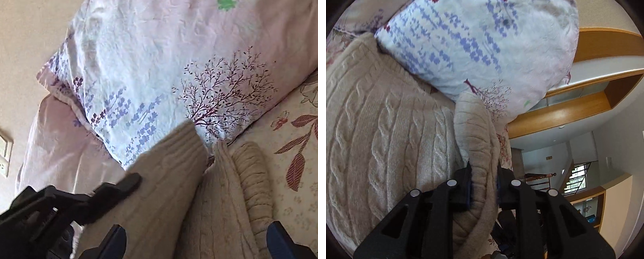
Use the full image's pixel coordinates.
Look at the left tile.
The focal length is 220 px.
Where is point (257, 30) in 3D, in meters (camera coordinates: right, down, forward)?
(0.100, -0.113, 0.204)

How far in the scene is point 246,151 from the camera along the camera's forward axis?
0.663 ft

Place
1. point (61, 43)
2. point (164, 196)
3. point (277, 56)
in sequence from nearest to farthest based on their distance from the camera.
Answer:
point (164, 196) → point (277, 56) → point (61, 43)

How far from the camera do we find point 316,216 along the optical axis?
0.102m

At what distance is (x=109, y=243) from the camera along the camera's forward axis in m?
0.089

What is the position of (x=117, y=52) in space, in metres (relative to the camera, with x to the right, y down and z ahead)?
(-0.065, -0.118, 0.315)

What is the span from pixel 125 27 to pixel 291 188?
11.65 inches

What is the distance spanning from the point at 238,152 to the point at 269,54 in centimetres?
11.3

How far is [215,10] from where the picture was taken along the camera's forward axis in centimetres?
22.5

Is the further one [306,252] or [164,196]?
[164,196]

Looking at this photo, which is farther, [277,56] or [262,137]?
[262,137]

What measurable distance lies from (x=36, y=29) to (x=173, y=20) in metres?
0.392

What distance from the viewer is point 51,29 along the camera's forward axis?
1.423 ft

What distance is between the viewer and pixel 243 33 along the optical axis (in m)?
0.211

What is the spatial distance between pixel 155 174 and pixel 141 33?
203 millimetres

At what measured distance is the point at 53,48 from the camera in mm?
450

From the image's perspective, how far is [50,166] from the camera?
0.411m

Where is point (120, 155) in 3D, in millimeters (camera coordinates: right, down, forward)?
(-65, 42, 359)

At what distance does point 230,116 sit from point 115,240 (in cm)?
19.8

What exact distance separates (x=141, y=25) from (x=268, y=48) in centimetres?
17.0

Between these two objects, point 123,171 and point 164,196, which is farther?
point 123,171

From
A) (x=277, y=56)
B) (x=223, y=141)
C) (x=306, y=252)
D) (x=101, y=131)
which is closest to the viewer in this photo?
(x=306, y=252)

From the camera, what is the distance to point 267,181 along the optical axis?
0.167 metres
